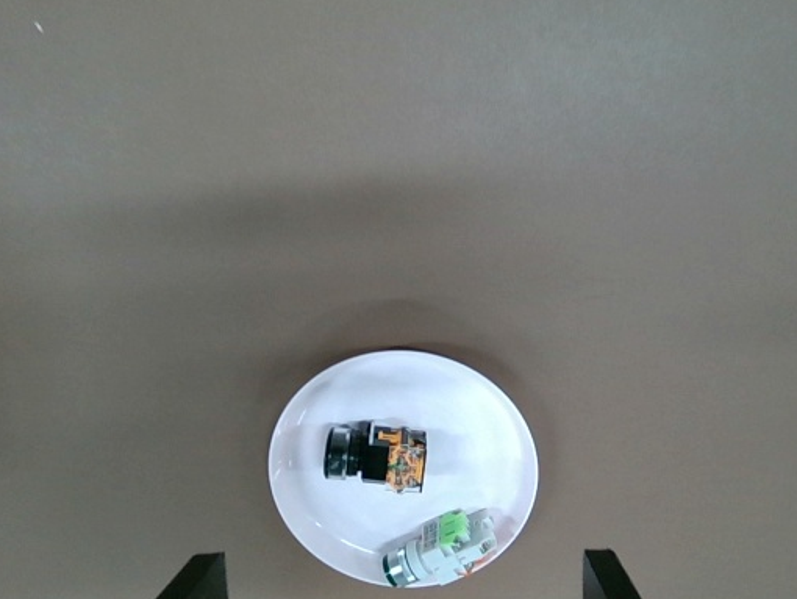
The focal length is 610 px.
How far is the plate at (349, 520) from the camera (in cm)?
42.0
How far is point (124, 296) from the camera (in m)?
0.395
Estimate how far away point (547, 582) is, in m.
0.462
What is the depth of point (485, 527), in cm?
42.6
